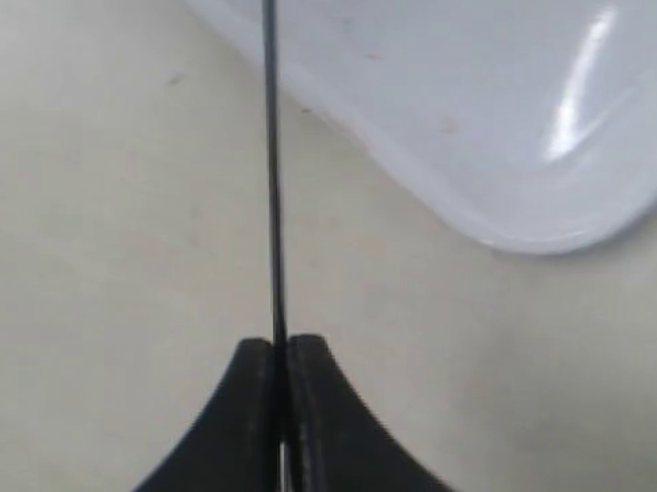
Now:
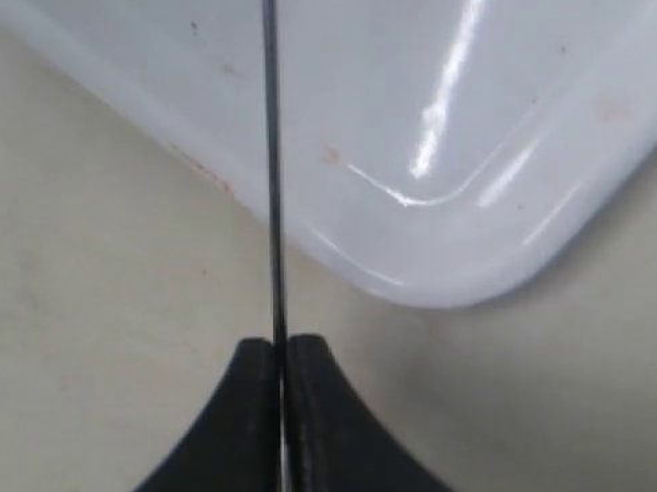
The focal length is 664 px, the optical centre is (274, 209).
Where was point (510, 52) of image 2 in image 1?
[611, 37]
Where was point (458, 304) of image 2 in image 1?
[562, 252]
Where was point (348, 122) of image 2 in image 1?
[467, 96]
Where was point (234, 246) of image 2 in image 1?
[366, 200]
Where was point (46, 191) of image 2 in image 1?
[220, 151]
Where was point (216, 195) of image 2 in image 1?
[354, 156]
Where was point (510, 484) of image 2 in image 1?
[609, 426]
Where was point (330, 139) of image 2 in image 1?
[452, 111]
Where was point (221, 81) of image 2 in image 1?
[363, 63]
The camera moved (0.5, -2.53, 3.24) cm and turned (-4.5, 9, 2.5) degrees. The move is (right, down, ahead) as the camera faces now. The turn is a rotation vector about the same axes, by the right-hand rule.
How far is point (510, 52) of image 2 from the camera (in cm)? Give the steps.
Same point in image 1: (611, 37)
Lens distortion: small
With the camera's turn undone = (611, 37) rotated by (4.5, -9, -2.5) degrees = (486, -19)
Shift in y = -19 − 52 = -71 px
Pixels from centre = -19 − 209 = -228 px
Depth = (focal length × move down − pixels from centre × move ahead) / shift = (664 × (-2.53) − (-228) × 3.24) / (-71) = (-1679.92 − (-738.72)) / (-71) = -941.2 / (-71) = 13.3 cm
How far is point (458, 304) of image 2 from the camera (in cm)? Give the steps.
Same point in image 1: (562, 252)
Lens distortion: small
With the camera's turn undone = (562, 252) rotated by (4.5, -9, -2.5) degrees = (445, 189)
Shift in y = 189 − 304 = -115 px
Pixels from centre = 189 − 209 = -20 px
Depth = (focal length × move down − pixels from centre × move ahead) / shift = (664 × (-2.53) − (-20) × 3.24) / (-115) = (-1679.92 − (-64.8)) / (-115) = -1615.12 / (-115) = 14.0 cm
